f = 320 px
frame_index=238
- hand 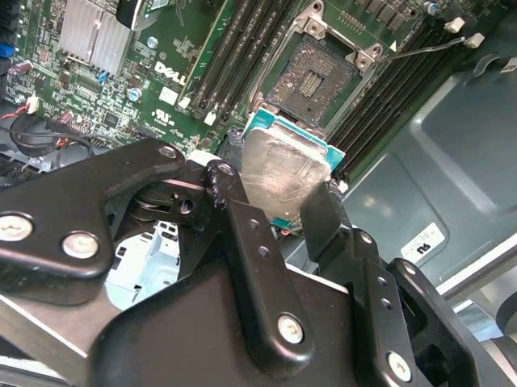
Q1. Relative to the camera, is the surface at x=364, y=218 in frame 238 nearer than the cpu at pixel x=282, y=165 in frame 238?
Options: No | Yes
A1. No

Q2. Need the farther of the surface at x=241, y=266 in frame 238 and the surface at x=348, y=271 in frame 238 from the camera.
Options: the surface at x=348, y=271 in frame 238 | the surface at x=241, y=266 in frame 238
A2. the surface at x=348, y=271 in frame 238

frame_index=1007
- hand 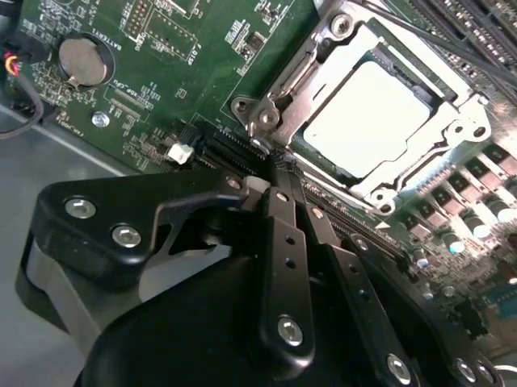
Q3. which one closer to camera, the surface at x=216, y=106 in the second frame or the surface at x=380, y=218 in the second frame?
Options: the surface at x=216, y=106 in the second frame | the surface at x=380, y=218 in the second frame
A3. the surface at x=216, y=106 in the second frame

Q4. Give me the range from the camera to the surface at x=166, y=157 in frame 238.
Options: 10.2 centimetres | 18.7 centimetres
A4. 10.2 centimetres

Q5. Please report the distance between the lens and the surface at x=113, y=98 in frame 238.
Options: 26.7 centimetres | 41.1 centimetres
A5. 26.7 centimetres

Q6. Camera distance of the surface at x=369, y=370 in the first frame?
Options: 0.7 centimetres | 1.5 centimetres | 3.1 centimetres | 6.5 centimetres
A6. 6.5 centimetres

